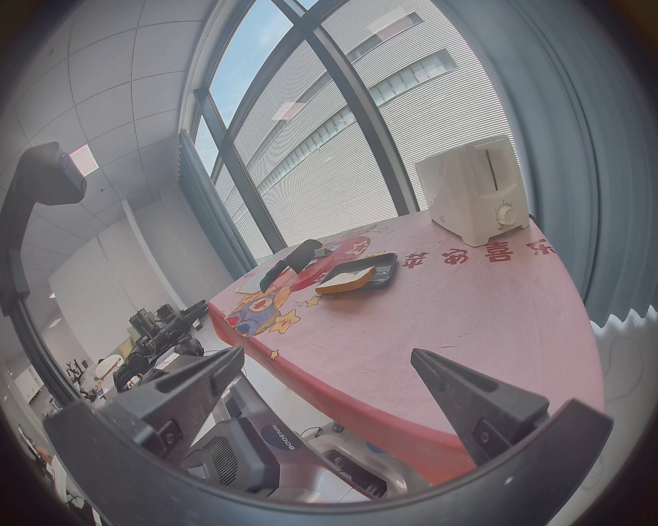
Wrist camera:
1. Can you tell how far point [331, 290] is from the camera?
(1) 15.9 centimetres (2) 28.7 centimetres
2
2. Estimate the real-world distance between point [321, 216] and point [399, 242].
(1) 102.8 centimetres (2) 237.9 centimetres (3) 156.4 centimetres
1
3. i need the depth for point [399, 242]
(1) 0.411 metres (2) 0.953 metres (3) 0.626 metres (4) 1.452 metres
1
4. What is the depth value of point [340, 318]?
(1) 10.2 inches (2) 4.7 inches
1
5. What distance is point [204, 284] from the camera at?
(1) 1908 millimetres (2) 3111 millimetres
2
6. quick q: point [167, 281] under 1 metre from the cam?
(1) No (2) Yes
1
